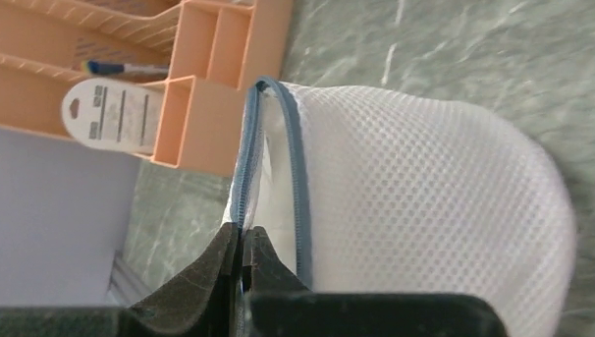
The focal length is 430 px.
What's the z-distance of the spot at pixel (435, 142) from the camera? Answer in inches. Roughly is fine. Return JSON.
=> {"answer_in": 7}
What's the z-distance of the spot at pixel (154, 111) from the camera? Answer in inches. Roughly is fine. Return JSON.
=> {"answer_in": 19}
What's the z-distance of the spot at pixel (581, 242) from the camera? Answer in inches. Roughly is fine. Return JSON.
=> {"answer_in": 8}
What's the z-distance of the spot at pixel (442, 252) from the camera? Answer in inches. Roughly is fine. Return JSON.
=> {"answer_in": 7}
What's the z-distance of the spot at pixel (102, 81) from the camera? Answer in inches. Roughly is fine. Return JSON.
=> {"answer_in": 18}
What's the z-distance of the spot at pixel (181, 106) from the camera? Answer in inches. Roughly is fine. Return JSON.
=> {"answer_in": 17}
